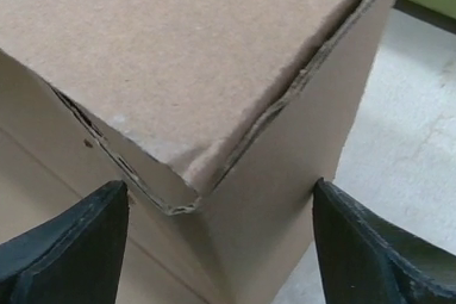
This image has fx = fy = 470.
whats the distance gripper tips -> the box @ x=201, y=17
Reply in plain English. Around 0.078 m, I'd say.
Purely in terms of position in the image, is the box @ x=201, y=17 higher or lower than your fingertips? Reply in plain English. In the image, the box @ x=201, y=17 appears higher than the fingertips.
